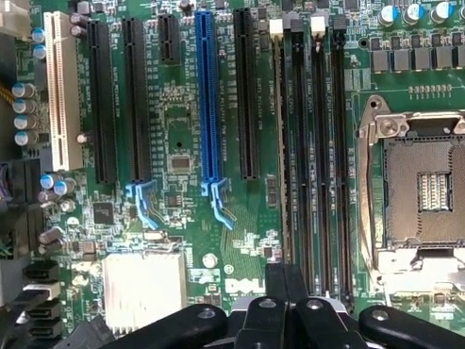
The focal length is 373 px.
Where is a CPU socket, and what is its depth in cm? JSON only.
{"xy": [438, 187], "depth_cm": 19.4}
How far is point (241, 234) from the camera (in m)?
0.207
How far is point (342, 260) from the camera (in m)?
0.199
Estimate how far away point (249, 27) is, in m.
0.195
